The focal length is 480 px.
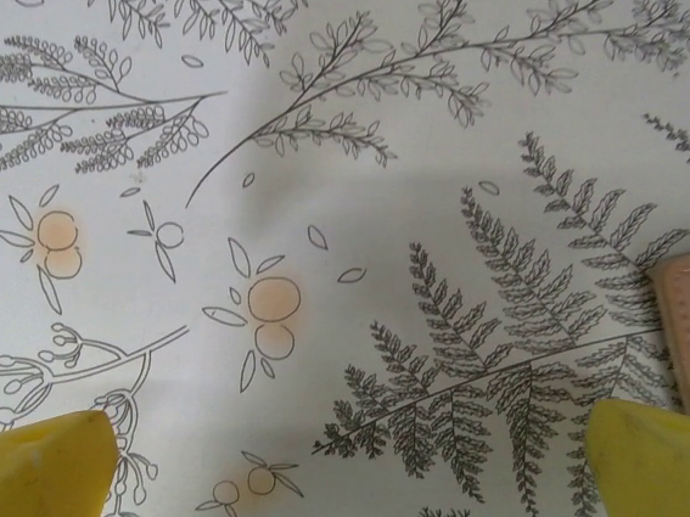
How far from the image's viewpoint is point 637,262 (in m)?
0.111

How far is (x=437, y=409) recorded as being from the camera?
112mm

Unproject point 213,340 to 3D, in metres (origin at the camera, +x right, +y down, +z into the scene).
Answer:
(-0.032, 0.020, 0.115)

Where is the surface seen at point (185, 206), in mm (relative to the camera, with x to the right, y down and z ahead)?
(-40, -13, 117)

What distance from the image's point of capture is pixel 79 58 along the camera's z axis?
0.120m

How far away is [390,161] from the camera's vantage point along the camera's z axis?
4.53 inches

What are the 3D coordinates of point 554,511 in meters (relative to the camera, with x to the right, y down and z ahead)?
(0.048, 0.059, 0.110)

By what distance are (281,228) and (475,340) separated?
0.053 meters

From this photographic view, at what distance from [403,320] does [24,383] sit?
0.314ft

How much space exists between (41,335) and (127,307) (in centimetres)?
2.3

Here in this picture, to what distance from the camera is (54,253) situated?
118mm

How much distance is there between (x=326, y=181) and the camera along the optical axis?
4.55 inches

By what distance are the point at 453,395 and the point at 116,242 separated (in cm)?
9.1

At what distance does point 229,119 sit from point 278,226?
3.0 centimetres

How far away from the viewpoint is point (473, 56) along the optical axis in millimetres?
115

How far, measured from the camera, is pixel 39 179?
0.390 feet

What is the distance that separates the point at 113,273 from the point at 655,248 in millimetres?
131

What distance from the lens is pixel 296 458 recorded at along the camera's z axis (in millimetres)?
113
